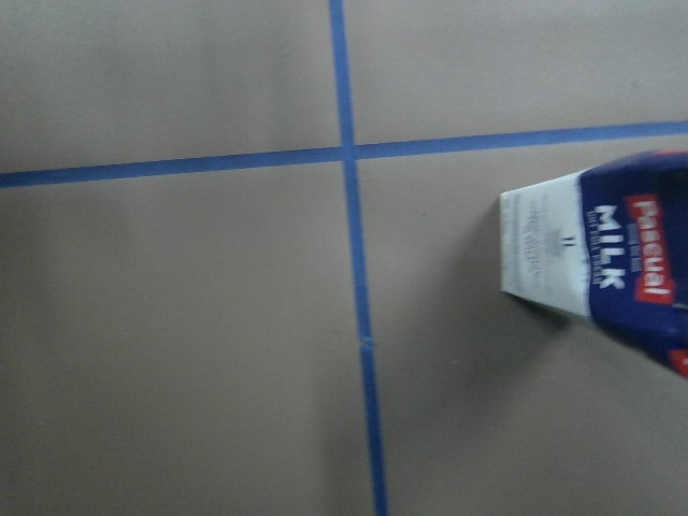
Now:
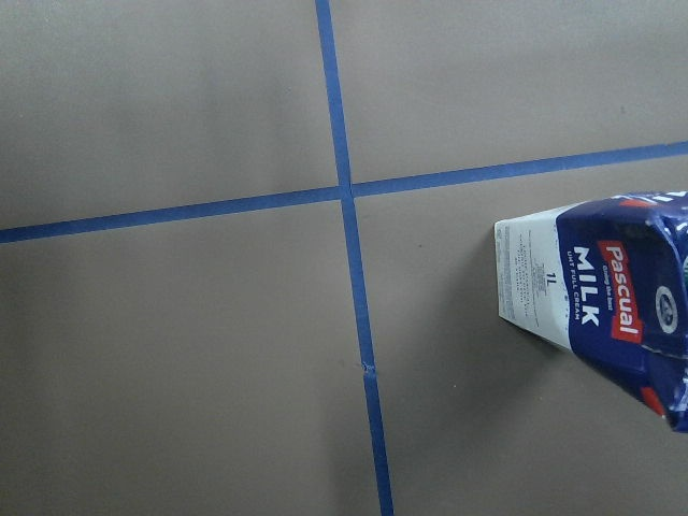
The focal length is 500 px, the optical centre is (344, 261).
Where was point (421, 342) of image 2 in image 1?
[421, 314]
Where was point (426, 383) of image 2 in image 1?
[424, 357]
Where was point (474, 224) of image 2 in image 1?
[480, 193]
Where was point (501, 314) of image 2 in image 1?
[504, 288]
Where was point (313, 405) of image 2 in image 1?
[305, 377]
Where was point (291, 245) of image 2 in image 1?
[288, 208]
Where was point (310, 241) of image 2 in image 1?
[308, 204]
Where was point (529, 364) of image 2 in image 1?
[531, 341]
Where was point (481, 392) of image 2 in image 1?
[480, 369]
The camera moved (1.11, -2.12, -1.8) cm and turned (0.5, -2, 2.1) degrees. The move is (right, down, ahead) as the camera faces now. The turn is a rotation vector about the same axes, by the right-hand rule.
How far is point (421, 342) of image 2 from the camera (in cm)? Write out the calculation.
Same point in image 1: (421, 314)
Lens distortion: small
With the camera's turn undone = (421, 314) rotated by (-0.5, 2, -2.1) degrees = (441, 316)
Shift in y = 316 - 342 = -26 px
Pixels from centre = 316 - 261 = 55 px
Depth = (focal length * move down - pixels from centre * move ahead) / shift = (500 * (-2.12) - 55 * (-1.8)) / (-26) = (-1060 - (-99)) / (-26) = -961 / (-26) = 37.0 cm
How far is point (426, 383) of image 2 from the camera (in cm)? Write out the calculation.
Same point in image 1: (424, 357)
Lens distortion: small
With the camera's turn undone = (424, 357) rotated by (-0.5, 2, -2.1) degrees = (446, 359)
Shift in y = 359 - 383 = -24 px
Pixels from centre = 359 - 261 = 98 px
Depth = (focal length * move down - pixels from centre * move ahead) / shift = (500 * (-2.12) - 98 * (-1.8)) / (-24) = (-1060 - (-176.4)) / (-24) = -883.6 / (-24) = 36.8 cm
